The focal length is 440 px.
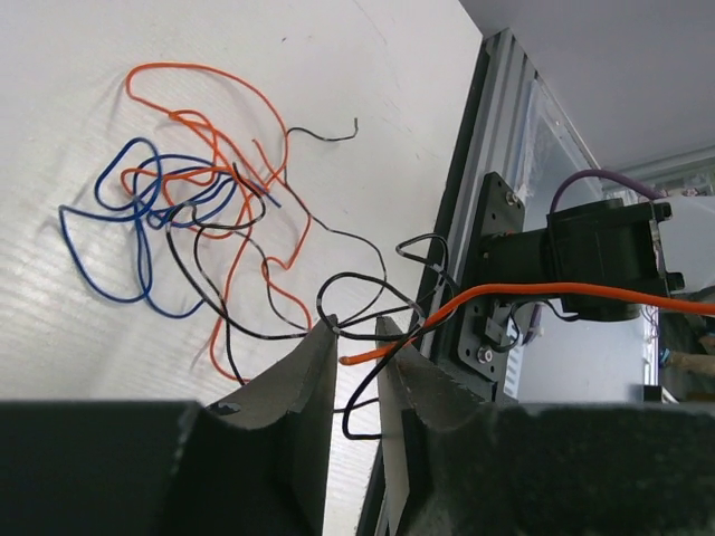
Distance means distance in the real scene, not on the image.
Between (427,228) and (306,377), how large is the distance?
29.4 cm

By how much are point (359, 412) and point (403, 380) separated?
21.8 centimetres

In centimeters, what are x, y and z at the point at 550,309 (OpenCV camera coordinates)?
(21.7, 4.0, 49.9)

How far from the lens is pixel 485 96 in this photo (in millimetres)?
474

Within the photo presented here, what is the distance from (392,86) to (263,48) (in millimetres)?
123

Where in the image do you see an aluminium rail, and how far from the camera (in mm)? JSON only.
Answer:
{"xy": [469, 200], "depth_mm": 419}

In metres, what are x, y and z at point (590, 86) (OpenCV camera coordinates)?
(0.300, -0.246, 0.566)

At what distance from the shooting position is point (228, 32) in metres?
0.260

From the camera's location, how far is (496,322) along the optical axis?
39.8 cm

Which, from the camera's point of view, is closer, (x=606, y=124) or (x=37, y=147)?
(x=37, y=147)

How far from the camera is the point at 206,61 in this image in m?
0.248

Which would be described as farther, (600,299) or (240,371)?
(600,299)

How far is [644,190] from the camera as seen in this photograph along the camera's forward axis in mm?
331

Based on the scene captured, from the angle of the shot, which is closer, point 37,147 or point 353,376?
point 37,147

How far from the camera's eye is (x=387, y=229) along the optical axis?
1.100ft

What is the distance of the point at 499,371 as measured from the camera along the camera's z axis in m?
0.401

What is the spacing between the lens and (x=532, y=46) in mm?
539

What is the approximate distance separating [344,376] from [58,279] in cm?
17.0
